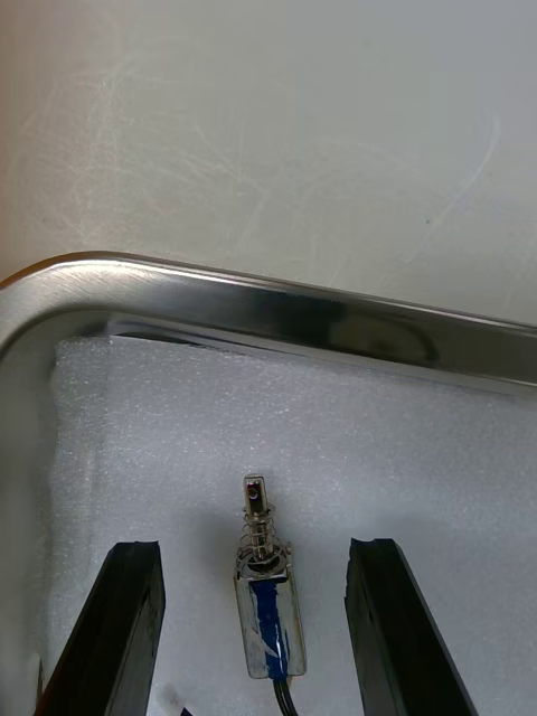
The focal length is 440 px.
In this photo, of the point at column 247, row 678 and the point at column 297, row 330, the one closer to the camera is the point at column 297, row 330.
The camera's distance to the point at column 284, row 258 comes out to 11.7 centimeters.
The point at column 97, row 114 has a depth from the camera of 11.5 centimeters.
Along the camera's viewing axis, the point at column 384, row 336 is 8.7 centimeters out.
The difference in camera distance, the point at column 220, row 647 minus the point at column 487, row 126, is 2.1 centimeters.
